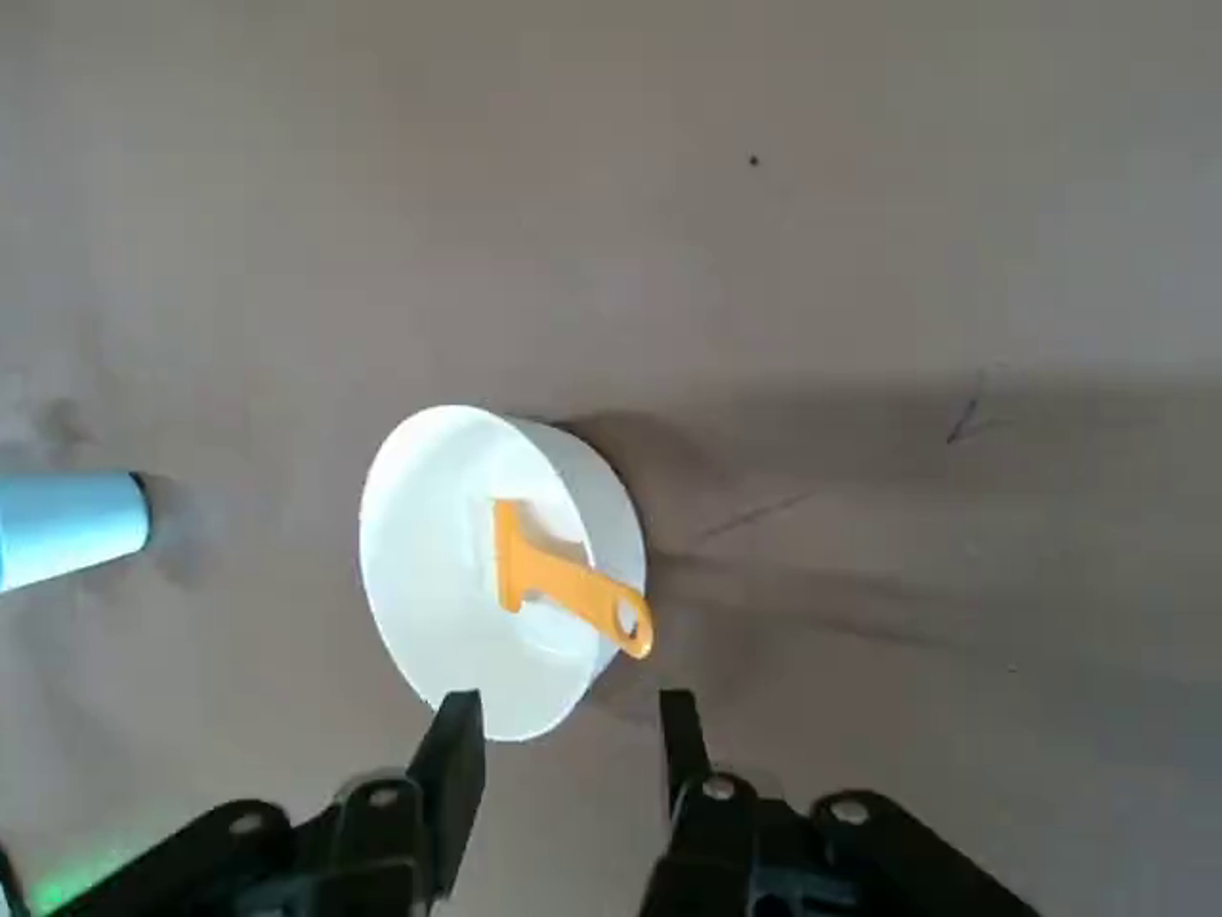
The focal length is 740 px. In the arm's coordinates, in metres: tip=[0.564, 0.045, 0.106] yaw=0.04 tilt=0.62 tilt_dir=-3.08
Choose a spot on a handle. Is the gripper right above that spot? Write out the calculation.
Handle: at (587, 593)
Where the gripper would land: (777, 593)
Offset right in the picture: about -0.041 m
Offset up in the picture: about 0.006 m
Picture right, in the arm's axes = (cos(yaw), sin(yaw)) = (cos(0.04), sin(0.04)) = (0.999, 0.040)
Picture up, in the arm's axes = (-sin(yaw), cos(yaw)) = (-0.040, 0.999)
Move = offset right * picture right + offset up * picture up = -0.041 * (0.999, 0.040) + 0.006 * (-0.040, 0.999) = (-0.041, 0.004) m
Target = tip + move = (0.564, 0.045) + (-0.041, 0.004) = (0.523, 0.049) m
Length of the move = sqrt((-0.041)^2 + 0.004^2) = 0.041 m
Lined up (within 0.02 m)? 0.041 >= 0.02, so no
